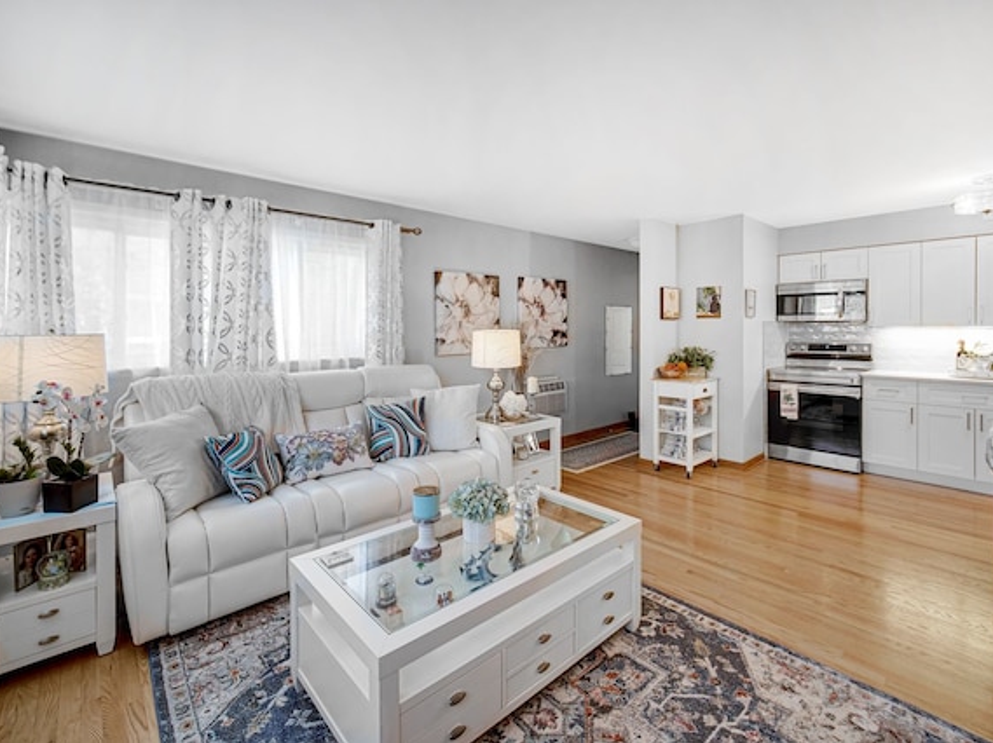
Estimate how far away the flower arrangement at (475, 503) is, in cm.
199.9
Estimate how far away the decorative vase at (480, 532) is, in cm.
199.4
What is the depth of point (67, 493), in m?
2.016
